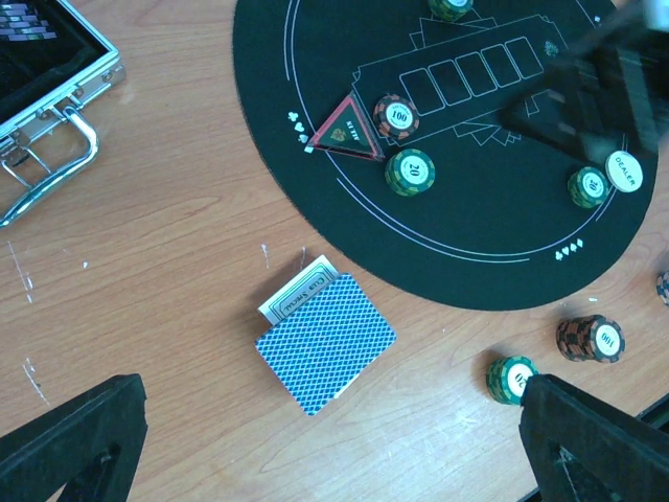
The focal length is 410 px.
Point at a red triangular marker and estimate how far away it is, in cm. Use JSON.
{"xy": [347, 133], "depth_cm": 36.4}
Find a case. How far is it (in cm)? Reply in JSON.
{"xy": [59, 63], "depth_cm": 29.1}
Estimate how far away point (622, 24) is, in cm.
21.5
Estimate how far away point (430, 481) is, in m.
0.326
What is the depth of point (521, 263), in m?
0.389
